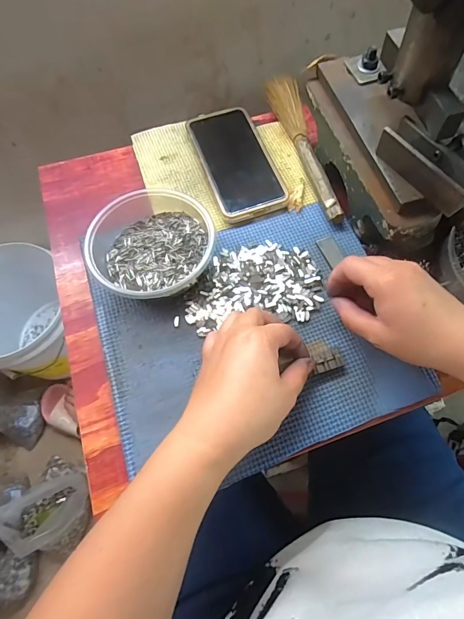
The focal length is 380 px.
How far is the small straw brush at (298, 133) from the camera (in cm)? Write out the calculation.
Edges: (278, 76), (329, 219)
True span across the line of sight ~ 17.7 cm
Span in pixels = sqrt((329 - 278)**2 + (219 - 76)**2) = 152 px
Distance from the camera = focal length * true span / span in pixels = 380 * 17.7 / 152 = 44.2 cm
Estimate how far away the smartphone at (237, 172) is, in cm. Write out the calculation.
Edges: (215, 112), (259, 216)
True span across the line of sight ~ 12.9 cm
Span in pixels = sqrt((259 - 215)**2 + (216 - 112)**2) = 113 px
Distance from the camera = focal length * true span / span in pixels = 380 * 12.9 / 113 = 43.4 cm
